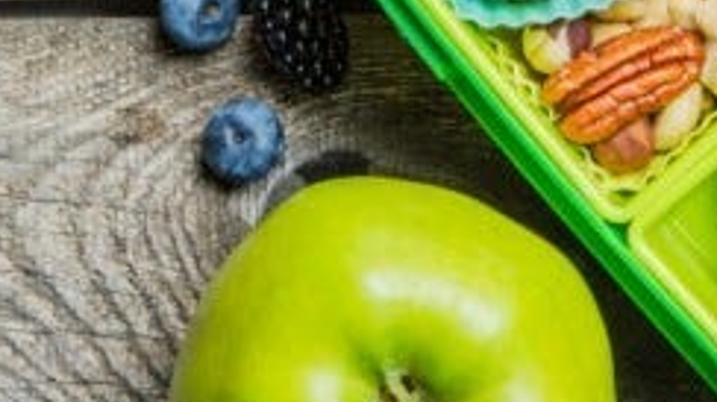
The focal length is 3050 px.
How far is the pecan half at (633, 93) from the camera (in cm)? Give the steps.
Endpoints: (554, 116), (702, 41)
Real span: about 3.0 cm
Apparent span = sqrt((702 - 554)^2 + (116 - 41)^2) = 166 px
Depth = focal length * real span / apparent span = 3050 * 3.0 / 166 = 55.1 cm
